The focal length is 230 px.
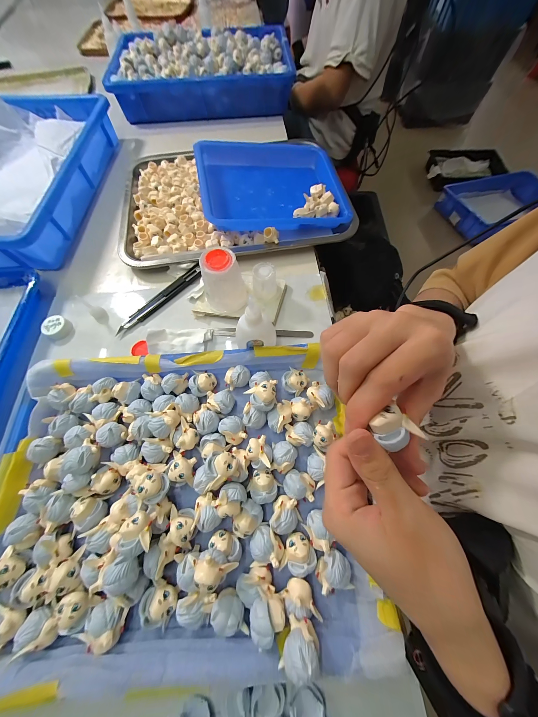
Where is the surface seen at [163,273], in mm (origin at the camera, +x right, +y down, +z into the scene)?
(-153, -124, 332)

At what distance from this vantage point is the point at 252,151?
1.207 ft

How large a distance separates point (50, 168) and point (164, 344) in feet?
1.171

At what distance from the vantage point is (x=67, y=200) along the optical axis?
0.343 meters

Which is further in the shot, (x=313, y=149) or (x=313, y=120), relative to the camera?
(x=313, y=120)

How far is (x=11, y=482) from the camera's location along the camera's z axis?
207 mm

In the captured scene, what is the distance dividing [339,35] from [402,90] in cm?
176.3

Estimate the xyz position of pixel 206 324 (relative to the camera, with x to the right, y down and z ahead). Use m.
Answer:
(-0.082, -0.044, 0.298)

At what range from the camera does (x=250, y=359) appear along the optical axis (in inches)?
9.83

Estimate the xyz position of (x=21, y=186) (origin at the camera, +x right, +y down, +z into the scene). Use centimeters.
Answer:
(-41.9, -29.1, 38.7)

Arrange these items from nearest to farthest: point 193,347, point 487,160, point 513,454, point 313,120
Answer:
1. point 513,454
2. point 193,347
3. point 313,120
4. point 487,160

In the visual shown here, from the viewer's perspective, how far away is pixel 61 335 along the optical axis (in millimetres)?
293

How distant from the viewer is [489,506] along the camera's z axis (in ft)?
0.472

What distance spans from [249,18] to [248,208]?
2.820 feet

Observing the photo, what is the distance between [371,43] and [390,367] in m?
0.909

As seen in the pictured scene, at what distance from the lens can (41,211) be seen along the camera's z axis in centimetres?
29.9

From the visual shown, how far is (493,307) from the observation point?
0.624 feet

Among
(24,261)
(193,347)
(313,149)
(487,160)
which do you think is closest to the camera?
(193,347)

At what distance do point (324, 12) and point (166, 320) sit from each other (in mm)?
969

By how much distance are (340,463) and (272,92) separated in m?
0.669

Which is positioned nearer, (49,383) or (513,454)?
(513,454)

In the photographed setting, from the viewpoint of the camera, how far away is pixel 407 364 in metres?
0.124

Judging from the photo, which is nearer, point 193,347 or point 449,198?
point 193,347
